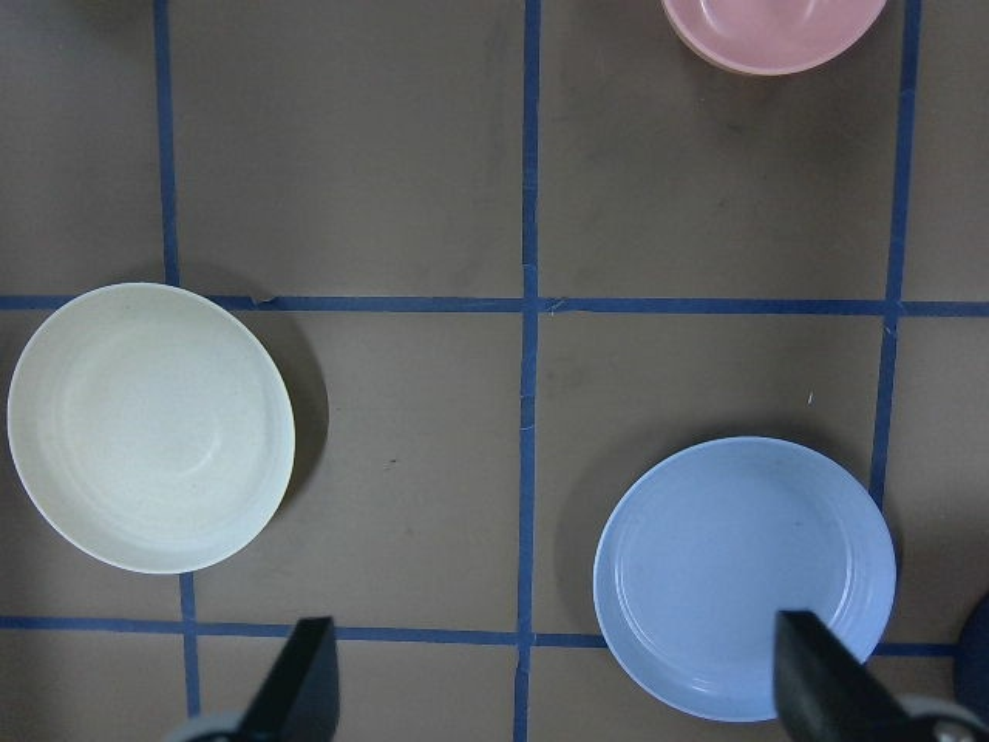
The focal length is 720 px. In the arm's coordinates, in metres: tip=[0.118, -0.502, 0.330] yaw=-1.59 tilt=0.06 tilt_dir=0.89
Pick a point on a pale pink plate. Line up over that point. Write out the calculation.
Pale pink plate: pixel (757, 37)
Spot straight below the gripper: (540, 418)
Error right in the picture ≈ 0.139 m
Error up in the picture ≈ 0.242 m
Picture right, in the arm's axes = (cos(yaw), sin(yaw)) = (cos(-1.59), sin(-1.59)) = (-0.019, -1.000)
Picture up, in the arm's axes = (-sin(yaw), cos(yaw)) = (1.000, -0.019)
Move = error right × picture right + error up × picture up = 0.139 × (-0.019, -1.000) + 0.242 × (1.000, -0.019) = (0.239, -0.144) m
Goal = tip + move = (0.118, -0.502) + (0.239, -0.144) = (0.357, -0.646) m
Length of the move = √(0.239² + (-0.144)²) = 0.279 m
Lined up to begin with (within 0.02 m)? 0.279 ≥ 0.02, so no
